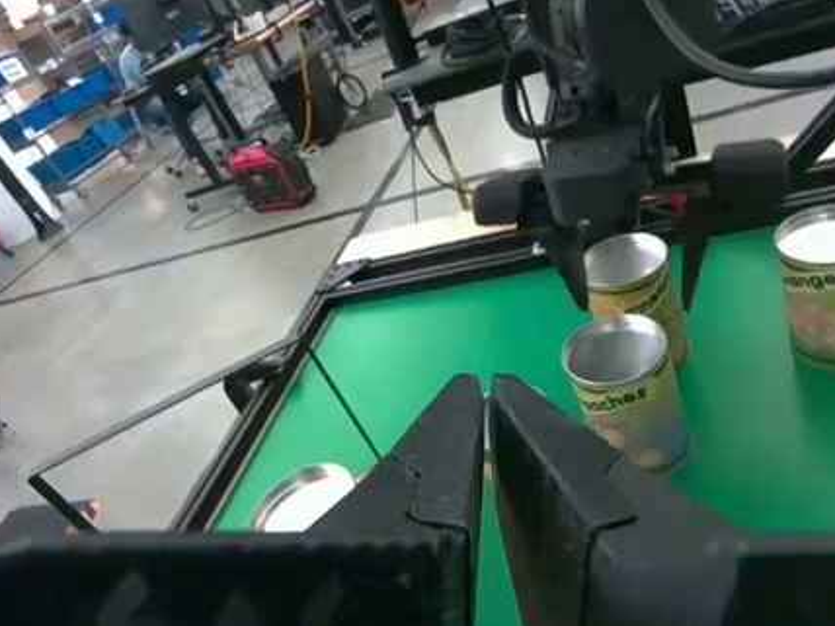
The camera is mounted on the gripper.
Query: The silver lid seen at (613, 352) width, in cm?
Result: I'd estimate 4.2 centimetres.
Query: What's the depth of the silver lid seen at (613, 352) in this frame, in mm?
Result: It's roughly 416 millimetres from the lens.
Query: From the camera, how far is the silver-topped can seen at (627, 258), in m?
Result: 0.477 metres.
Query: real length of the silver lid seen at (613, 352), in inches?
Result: I'd guess 2.7 inches.
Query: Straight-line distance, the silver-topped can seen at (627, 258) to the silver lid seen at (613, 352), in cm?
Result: Looks like 9.3 centimetres.
